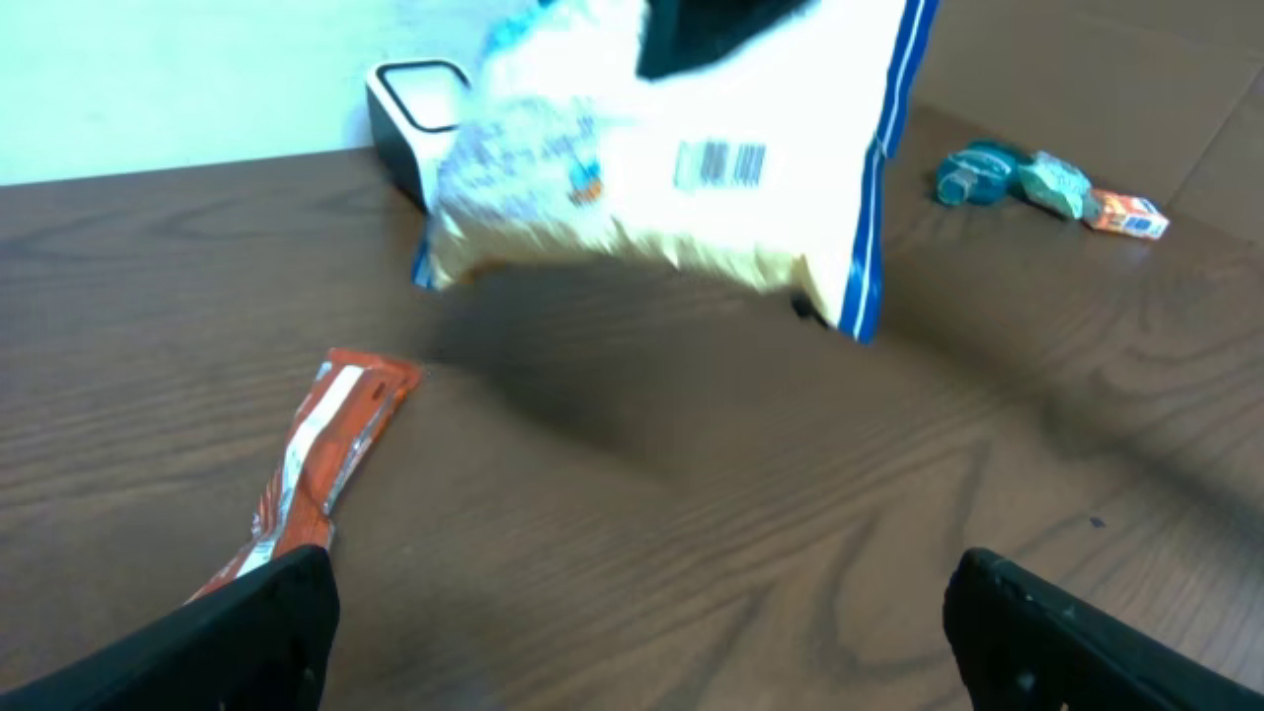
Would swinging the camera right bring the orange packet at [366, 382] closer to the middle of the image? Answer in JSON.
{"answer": "no"}
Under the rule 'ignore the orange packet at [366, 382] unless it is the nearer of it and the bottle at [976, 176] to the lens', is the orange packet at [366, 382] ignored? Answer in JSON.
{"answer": "no"}
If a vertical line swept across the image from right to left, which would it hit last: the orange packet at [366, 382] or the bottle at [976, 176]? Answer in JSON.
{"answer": "the orange packet"}
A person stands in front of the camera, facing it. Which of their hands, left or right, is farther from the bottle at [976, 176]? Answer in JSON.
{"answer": "right"}
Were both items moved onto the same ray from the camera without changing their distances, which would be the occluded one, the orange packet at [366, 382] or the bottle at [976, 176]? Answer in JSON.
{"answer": "the bottle"}
